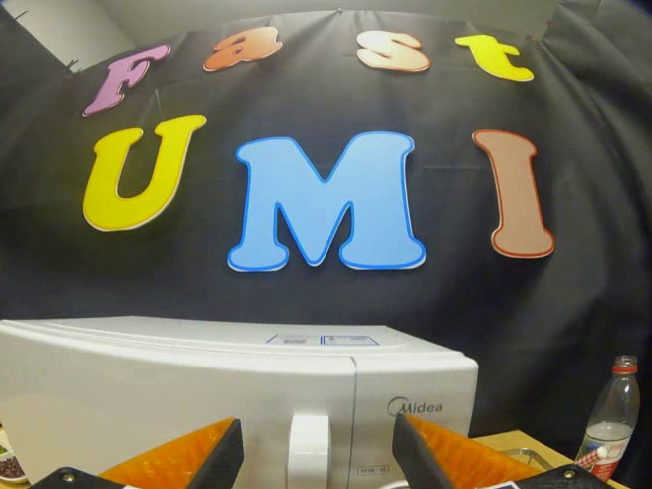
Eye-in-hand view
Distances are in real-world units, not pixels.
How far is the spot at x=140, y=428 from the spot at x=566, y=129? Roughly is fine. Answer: 922 millimetres
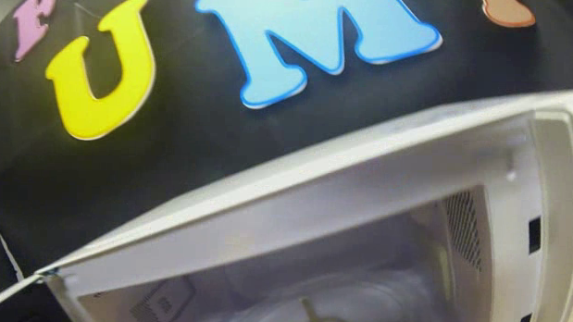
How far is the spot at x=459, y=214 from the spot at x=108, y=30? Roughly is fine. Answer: 694 millimetres
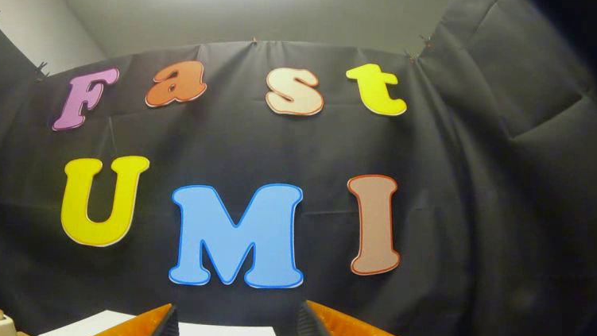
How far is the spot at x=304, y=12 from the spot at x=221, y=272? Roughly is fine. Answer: 2131 millimetres
